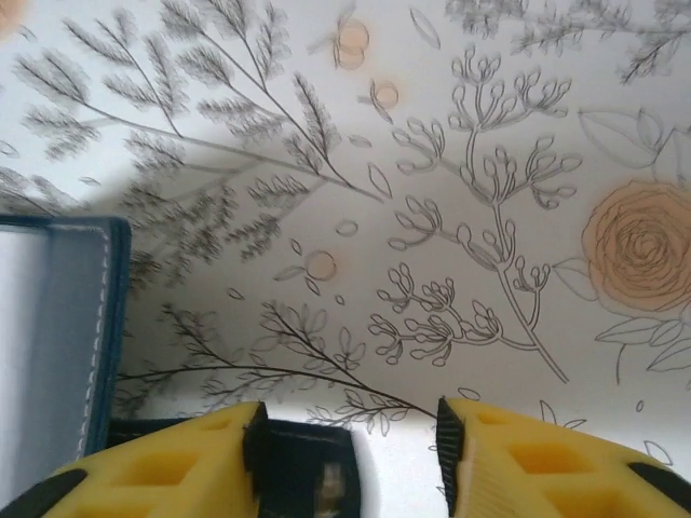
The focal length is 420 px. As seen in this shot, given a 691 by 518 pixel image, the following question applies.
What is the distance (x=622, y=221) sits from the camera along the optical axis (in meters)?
0.123

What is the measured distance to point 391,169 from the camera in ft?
0.415

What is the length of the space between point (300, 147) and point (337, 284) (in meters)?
0.043

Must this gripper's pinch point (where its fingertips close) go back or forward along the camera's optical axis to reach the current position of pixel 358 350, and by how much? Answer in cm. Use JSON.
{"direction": "forward", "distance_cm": 3.4}

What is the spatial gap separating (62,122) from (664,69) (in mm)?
183

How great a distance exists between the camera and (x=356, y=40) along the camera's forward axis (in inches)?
4.97

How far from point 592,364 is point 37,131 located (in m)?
0.186

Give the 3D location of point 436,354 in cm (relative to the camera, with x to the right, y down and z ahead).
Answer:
(2.6, 2.9, 12.6)

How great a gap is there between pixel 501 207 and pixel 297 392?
0.272 feet

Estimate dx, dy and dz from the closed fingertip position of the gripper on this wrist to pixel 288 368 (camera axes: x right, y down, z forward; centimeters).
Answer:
(-1.9, -0.2, 3.6)

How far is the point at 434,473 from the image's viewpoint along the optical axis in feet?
0.417

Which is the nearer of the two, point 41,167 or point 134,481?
point 134,481

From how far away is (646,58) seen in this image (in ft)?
0.400

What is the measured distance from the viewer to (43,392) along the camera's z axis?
0.116 m

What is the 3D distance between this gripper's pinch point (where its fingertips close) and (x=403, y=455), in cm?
4.5

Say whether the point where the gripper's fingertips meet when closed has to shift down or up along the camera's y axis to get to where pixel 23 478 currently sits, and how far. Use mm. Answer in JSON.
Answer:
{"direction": "down", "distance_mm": 27}

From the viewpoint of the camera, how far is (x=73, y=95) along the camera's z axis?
0.131 meters

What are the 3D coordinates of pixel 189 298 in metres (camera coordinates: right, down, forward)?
(-0.049, 0.012, 0.130)

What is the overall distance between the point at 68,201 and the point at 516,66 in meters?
0.144

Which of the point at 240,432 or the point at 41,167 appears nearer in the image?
the point at 240,432

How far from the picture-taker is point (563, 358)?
0.124 metres

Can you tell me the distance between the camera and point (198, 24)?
0.423ft

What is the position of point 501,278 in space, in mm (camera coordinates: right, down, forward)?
(45, 6, 125)

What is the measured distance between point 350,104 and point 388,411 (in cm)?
9.4
